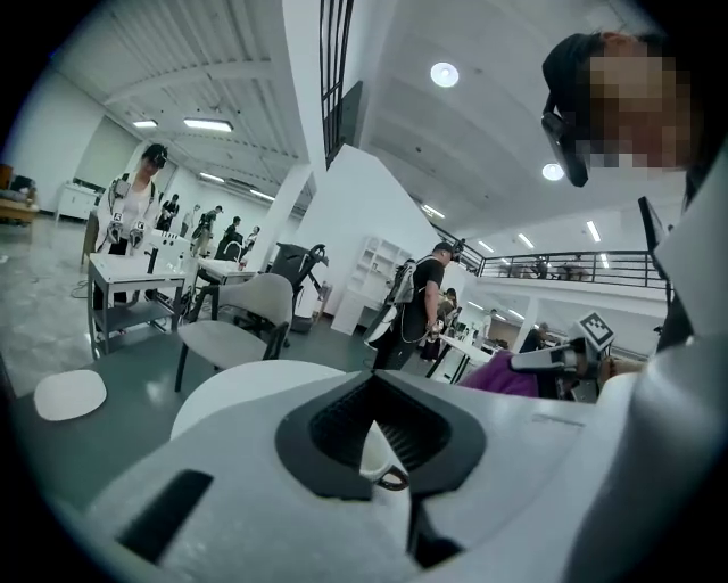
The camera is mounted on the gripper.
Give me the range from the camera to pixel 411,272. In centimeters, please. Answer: about 152.9 cm
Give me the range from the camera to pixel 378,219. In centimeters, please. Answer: about 336.5 cm
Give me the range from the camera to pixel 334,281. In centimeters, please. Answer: about 332.6 cm
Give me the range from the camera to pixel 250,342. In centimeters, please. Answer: about 80.2 cm
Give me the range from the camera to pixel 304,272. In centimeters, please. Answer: about 157.4 cm
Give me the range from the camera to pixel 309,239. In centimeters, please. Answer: about 322.0 cm
